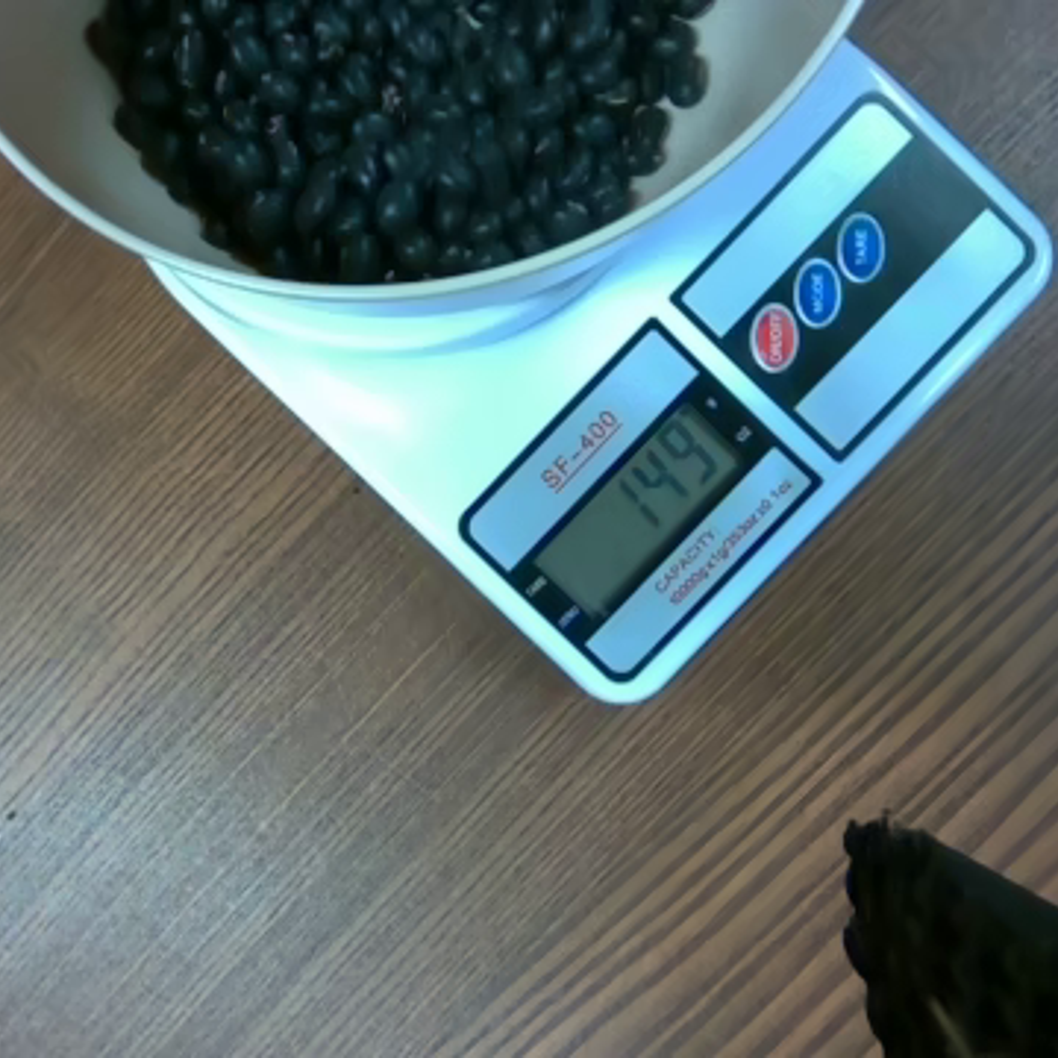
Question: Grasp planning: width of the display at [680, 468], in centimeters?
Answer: About 2.1 cm, judging by the image.

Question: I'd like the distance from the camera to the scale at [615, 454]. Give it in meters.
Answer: Roughly 0.223 m.

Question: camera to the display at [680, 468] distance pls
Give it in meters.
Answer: Depth: 0.223 m.

